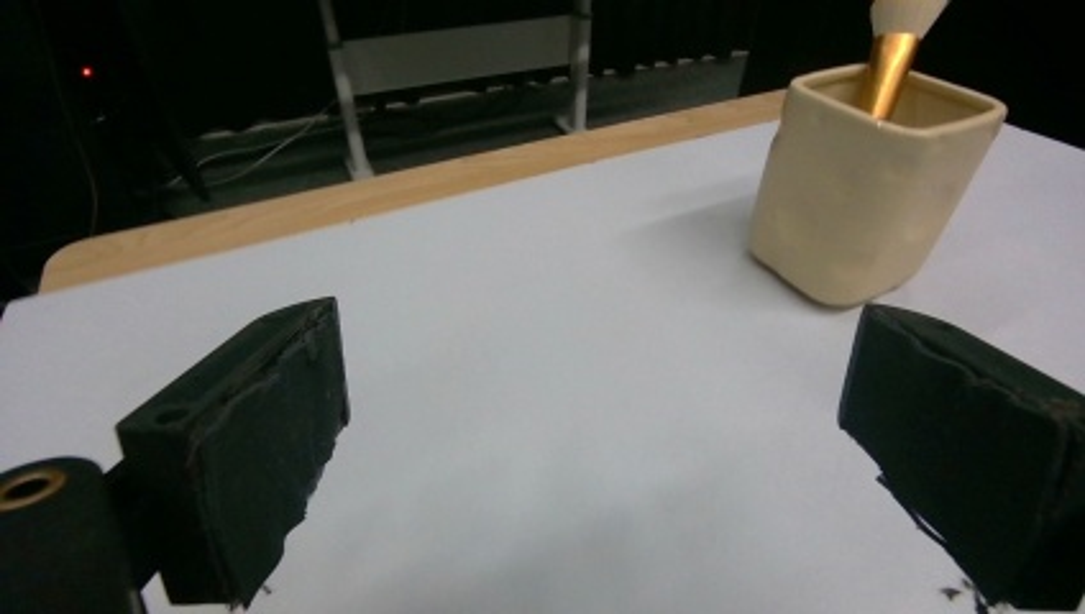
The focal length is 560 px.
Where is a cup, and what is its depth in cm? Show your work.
Pixel: (863, 180)
Edge pixels: (769, 154), (951, 215)
Apparent span = sqrt((951 - 769)^2 + (215 - 154)^2) = 192 px
Real span ≈ 10.1 cm
Distance from the camera = focal length * real span / apparent span = 560 * 10.1 / 192 = 29.5 cm
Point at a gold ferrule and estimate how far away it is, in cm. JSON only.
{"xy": [894, 47], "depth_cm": 29.9}
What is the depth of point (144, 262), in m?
0.387
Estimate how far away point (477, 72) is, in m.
1.760
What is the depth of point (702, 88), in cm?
240.1
